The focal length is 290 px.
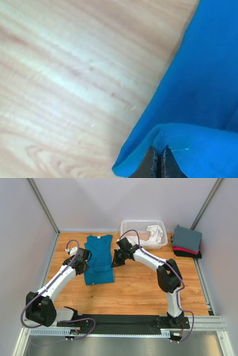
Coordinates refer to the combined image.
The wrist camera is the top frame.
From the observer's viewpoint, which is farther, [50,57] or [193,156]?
[50,57]

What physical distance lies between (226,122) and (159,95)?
0.217ft

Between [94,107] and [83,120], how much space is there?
1.5cm

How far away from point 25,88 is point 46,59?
1.25 inches

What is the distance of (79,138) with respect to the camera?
26.7 cm

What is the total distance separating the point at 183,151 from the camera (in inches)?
6.02

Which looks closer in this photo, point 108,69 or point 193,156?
point 193,156

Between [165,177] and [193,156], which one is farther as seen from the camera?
[193,156]

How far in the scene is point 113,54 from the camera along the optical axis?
258 millimetres

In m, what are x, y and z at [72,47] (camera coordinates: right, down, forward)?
(-0.039, -0.035, 0.259)

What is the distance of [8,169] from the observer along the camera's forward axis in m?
0.273

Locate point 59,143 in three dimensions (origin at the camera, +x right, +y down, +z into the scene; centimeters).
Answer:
(-5.4, 5.0, 26.8)

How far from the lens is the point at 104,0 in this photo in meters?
0.254

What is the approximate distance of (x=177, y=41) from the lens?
0.254 meters

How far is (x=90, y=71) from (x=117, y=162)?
8.7 cm

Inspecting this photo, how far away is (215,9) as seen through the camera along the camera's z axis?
0.238m

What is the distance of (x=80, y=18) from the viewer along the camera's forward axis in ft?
0.841
